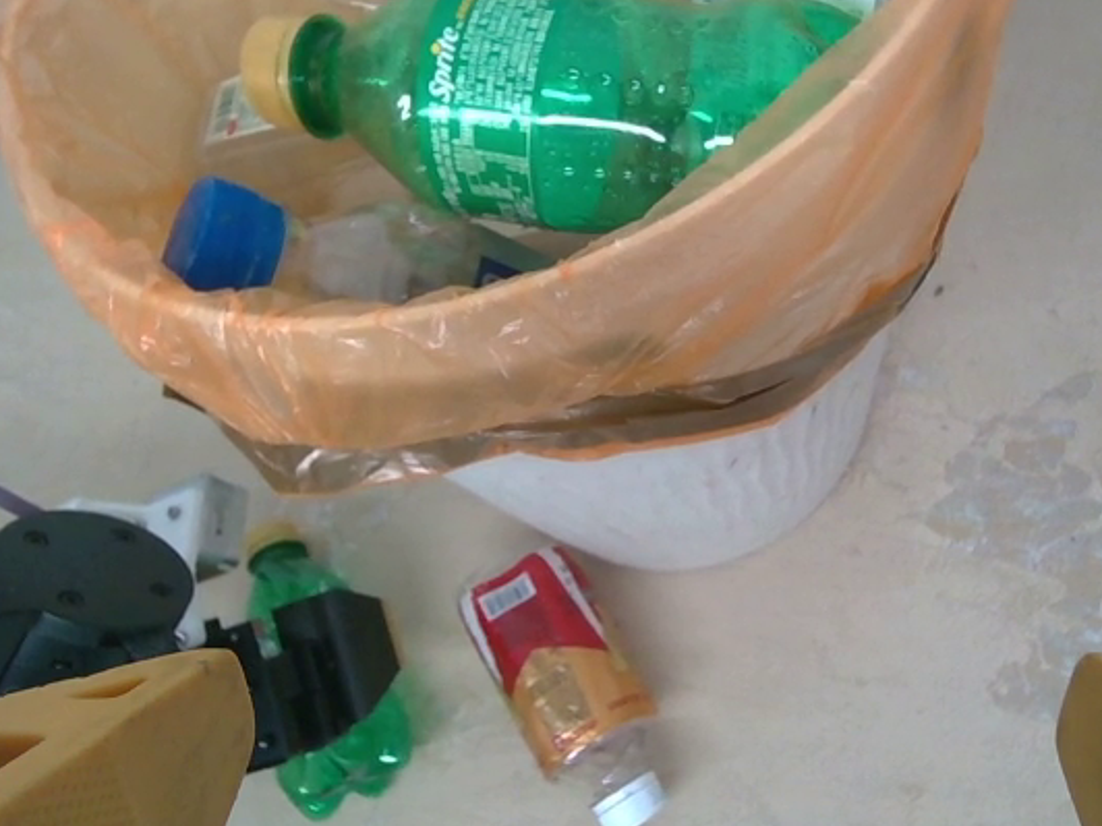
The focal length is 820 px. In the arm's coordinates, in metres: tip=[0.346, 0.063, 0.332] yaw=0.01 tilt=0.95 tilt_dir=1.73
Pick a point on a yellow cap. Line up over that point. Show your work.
Yellow cap: pixel (268, 42)
Spot straight below the gripper: (799, 778)
Error right in the picture ≈ -0.110 m
Error up in the picture ≈ 0.166 m
Picture right, in the arm's axes = (cos(yaw), sin(yaw)) = (cos(0.01), sin(0.01)) = (1.000, 0.010)
Picture up, in the arm's axes = (-sin(yaw), cos(yaw)) = (-0.010, 1.000)
Move = error right * picture right + error up * picture up = -0.110 * (1.000, 0.010) + 0.166 * (-0.010, 1.000) = (-0.112, 0.165) m
Target = tip + move = (0.346, 0.063) + (-0.112, 0.165) = (0.234, 0.228) m
Distance to move = sqrt((-0.112)^2 + 0.165^2) = 0.199 m
Already lined up (within 0.02 m)? 0.199 >= 0.02, so no
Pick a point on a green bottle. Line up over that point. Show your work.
Green bottle: pixel (525, 98)
Spot straight below the gripper: (799, 778)
Error right in the picture ≈ -0.036 m
Error up in the picture ≈ 0.128 m
Picture right, in the arm's axes = (cos(yaw), sin(yaw)) = (cos(0.01), sin(0.01)) = (1.000, 0.010)
Picture up, in the arm's axes = (-sin(yaw), cos(yaw)) = (-0.010, 1.000)
Move = error right * picture right + error up * picture up = -0.036 * (1.000, 0.010) + 0.128 * (-0.010, 1.000) = (-0.037, 0.128) m
Target = tip + move = (0.346, 0.063) + (-0.037, 0.128) = (0.309, 0.191) m
Distance to move = sqrt((-0.037)^2 + 0.128^2) = 0.133 m
Already lined up (within 0.02 m)? 0.133 >= 0.02, so no
